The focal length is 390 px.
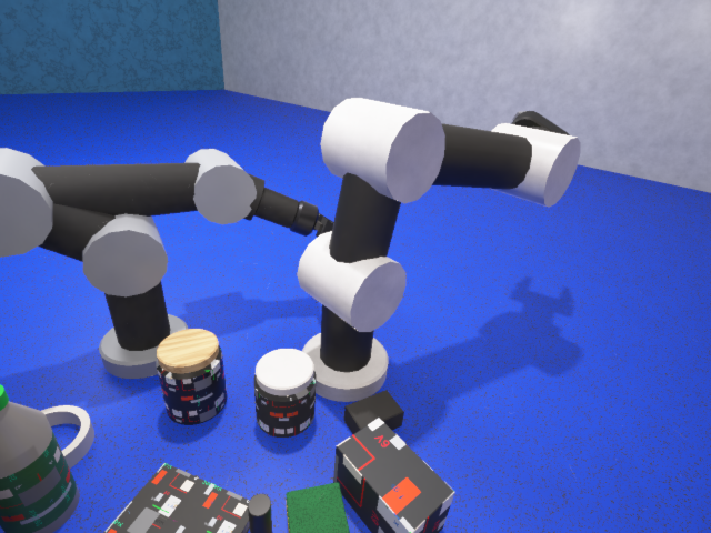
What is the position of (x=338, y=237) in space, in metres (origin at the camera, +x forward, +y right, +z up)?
(0.526, -0.023, 0.039)

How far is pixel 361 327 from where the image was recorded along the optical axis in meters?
0.538

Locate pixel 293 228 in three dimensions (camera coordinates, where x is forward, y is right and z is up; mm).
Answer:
(713, -111, 69)

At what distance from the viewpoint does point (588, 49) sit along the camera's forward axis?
1974 millimetres

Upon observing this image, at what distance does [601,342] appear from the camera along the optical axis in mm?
782

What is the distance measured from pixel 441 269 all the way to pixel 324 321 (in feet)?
1.623

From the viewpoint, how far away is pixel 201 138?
2051 millimetres

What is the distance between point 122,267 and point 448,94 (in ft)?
7.994

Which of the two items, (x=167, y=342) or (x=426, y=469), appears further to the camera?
(x=167, y=342)

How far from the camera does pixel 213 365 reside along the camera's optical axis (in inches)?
20.54

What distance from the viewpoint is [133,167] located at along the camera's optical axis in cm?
56.0

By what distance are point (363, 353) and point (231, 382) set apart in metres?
0.214

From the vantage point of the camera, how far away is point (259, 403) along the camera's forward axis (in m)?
0.519

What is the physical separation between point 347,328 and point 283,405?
0.445 feet

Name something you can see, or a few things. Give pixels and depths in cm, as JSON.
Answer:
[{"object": "jar", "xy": [191, 375], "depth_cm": 50.2}, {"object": "block", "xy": [373, 410], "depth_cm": 55.3}, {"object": "box", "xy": [390, 483], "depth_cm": 41.9}]

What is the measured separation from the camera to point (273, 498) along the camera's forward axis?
0.469 metres

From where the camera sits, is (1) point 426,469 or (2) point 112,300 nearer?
(1) point 426,469

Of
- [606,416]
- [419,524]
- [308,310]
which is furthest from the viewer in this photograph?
[308,310]
